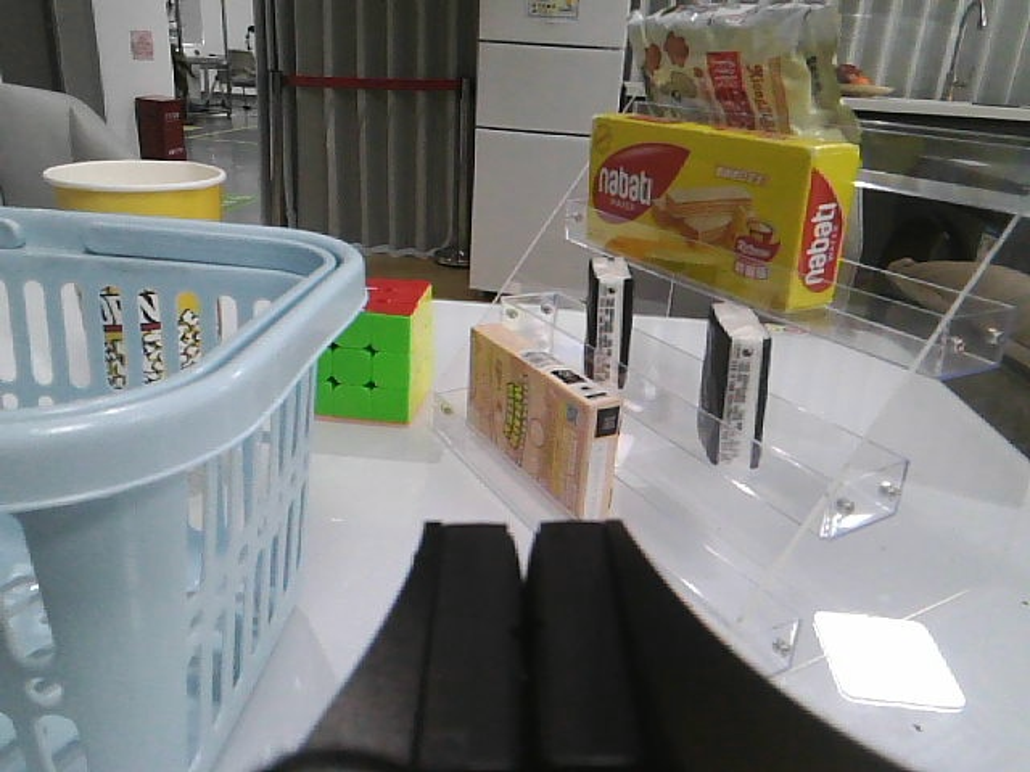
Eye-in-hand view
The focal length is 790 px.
To bring the yellow nabati box at x=734, y=209 to the colour cube at x=377, y=369, should the robot move it toward the left or the right side of the image?
Left.
With the basket at x=155, y=497 as the fixed target, is the yellow nabati box at x=734, y=209 moved down or up in the image?
Down.
To get to the yellow nabati box at x=734, y=209 in this view, which way must the basket at x=155, y=497 slide, left or right?
Right.
If you start at the colour cube at x=377, y=369 and move toward the yellow nabati box at x=734, y=209 in the picture, do you go down or up?
Up.
Compared with 5.1 centimetres, is the yellow nabati box at x=734, y=209 wider?
Yes.
Seen from the camera, does the yellow nabati box at x=734, y=209 have to move closer or farther to get over to the basket at x=155, y=497?
Closer.
relative to the camera, is the colour cube at x=377, y=369 farther or closer than the basket at x=155, y=497?
Farther.
